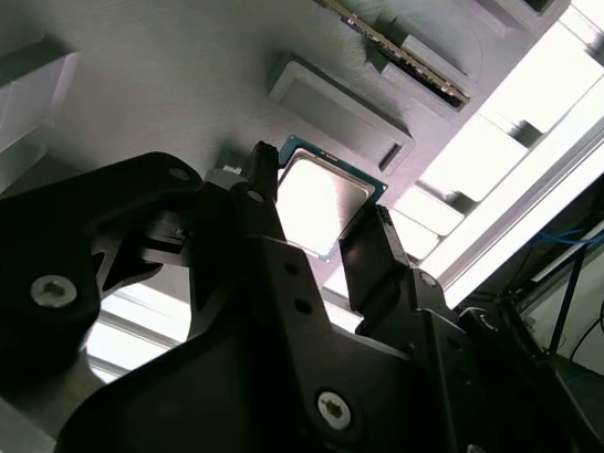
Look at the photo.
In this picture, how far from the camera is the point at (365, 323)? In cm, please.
12.7cm

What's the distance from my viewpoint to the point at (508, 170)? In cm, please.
19.9cm

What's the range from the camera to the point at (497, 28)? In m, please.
0.158m

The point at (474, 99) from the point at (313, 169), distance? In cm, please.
7.8cm

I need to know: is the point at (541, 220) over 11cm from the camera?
yes

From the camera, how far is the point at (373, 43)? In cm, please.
16.0cm

